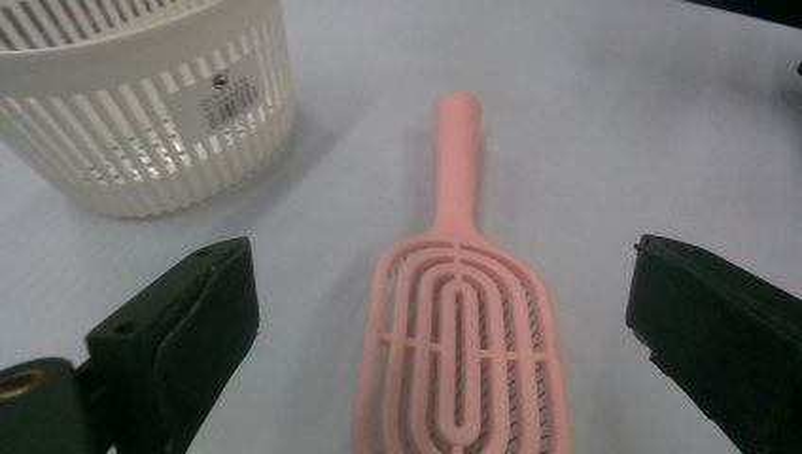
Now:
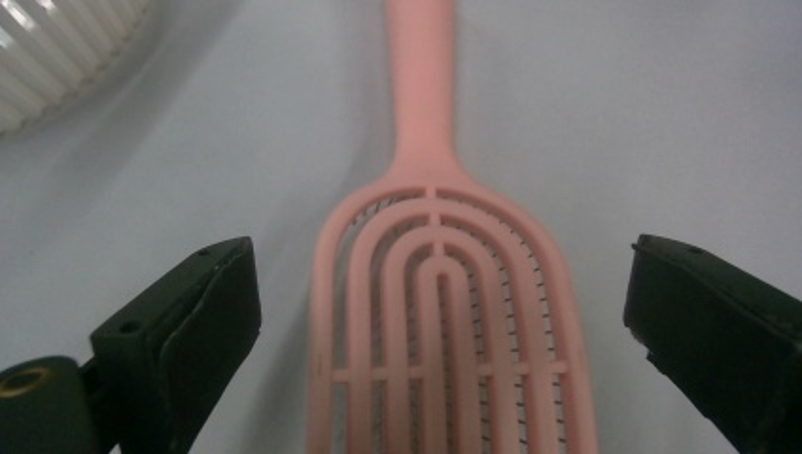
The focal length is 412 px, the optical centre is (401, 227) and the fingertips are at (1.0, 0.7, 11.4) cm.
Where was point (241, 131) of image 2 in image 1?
[331, 212]
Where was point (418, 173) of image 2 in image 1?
[448, 233]
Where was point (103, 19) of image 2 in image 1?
[254, 152]
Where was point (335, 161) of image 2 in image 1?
[392, 234]
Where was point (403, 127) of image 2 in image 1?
[440, 207]
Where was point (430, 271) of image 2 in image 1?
[451, 289]
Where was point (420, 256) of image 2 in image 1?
[445, 280]
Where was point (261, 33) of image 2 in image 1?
[352, 156]
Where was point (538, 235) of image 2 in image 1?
[530, 275]
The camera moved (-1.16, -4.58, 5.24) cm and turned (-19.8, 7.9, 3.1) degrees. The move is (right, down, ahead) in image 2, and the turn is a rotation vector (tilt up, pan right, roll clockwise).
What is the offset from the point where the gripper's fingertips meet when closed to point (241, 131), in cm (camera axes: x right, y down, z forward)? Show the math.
Same point in image 1: (331, 212)
Lens distortion: small
Without the rotation = (331, 212) rotated by (19.8, -7.9, -3.1) degrees = (257, 64)
Disparity in y = 64 - 131 = -67 px
Pixels from centre = 64 - 227 = -163 px
Depth = (focal length · move down - pixels from centre · move ahead) / disparity = (412 · (-4.58) - (-163) · 5.24) / (-67) = (-1886.96 - (-854.12)) / (-67) = -1032.84 / (-67) = 15.4 cm
Right of the camera = (x - centre x) · depth / focal length = (241 - 401) · 15.4 / 412 = -6.0 cm
Down from the camera = (y - centre y) · depth / focal length = (131 - 227) · 15.4 / 412 = -3.6 cm
From the fingertips = (right, down, depth) - fingertips = (-6.0, -3.6, 15.4) - (1.0, 0.7, 11.4) = (-7.0, -4.3, 4.0) cm
Would closing now pinch that exact spot? no
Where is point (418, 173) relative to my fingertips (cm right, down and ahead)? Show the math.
Same point in image 1: (448, 233)
Lens distortion: small
Without the rotation = (448, 233) rotated by (19.8, -7.9, -3.1) degrees = (388, 85)
Disparity in y = 85 - 173 = -88 px
Pixels from centre = 85 - 227 = -142 px
Depth = (focal length · move down - pixels from centre · move ahead) / disparity = (412 · (-4.58) - (-142) · 5.24) / (-88) = (-1886.96 - (-744.08)) / (-88) = -1142.88 / (-88) = 13.0 cm
Right of the camera = (x - centre x) · depth / focal length = (418 - 401) · 13.0 / 412 = 0.5 cm
Down from the camera = (y - centre y) · depth / focal length = (173 - 227) · 13.0 / 412 = -1.7 cm
From the fingertips = (right, down, depth) - fingertips = (0.5, -1.7, 13.0) - (1.0, 0.7, 11.4) = (-0.5, -2.4, 1.6) cm
Would closing now pinch that exact spot? no
